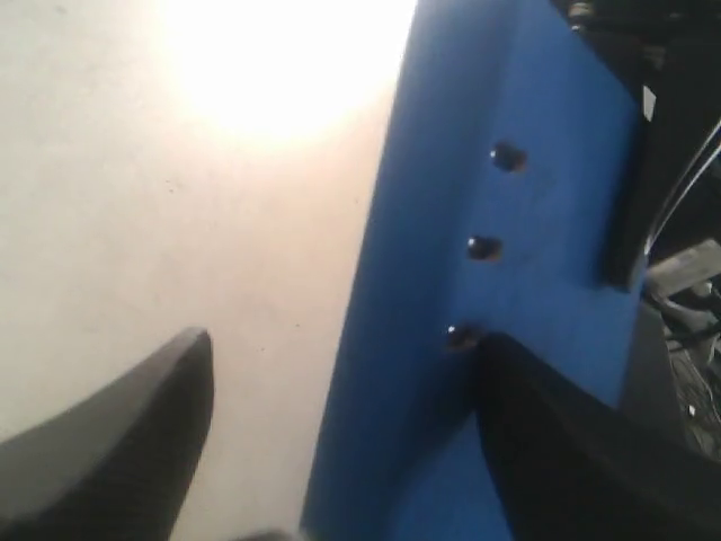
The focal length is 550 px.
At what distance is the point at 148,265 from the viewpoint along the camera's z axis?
0.209 m

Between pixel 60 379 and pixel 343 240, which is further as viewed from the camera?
pixel 343 240

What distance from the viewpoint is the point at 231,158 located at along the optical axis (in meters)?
0.266

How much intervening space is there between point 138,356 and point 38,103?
0.114 meters

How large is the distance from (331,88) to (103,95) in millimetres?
149

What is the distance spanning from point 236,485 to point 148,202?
0.114 metres

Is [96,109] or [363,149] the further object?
[363,149]

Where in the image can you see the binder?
(540,225)

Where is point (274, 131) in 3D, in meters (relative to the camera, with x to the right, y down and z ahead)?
(-0.045, -0.061, 0.296)

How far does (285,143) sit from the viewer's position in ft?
0.968

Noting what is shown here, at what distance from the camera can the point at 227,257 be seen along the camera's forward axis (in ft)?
0.760

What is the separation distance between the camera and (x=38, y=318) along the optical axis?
0.177 meters

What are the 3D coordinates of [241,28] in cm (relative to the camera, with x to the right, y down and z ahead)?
(-7.0, -12.9, 33.2)

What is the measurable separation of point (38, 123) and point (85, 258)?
6.3 cm

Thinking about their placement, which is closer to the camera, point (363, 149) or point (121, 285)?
point (121, 285)

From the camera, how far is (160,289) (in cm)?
20.6

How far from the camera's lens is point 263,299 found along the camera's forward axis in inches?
9.04

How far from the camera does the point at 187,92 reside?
0.275m
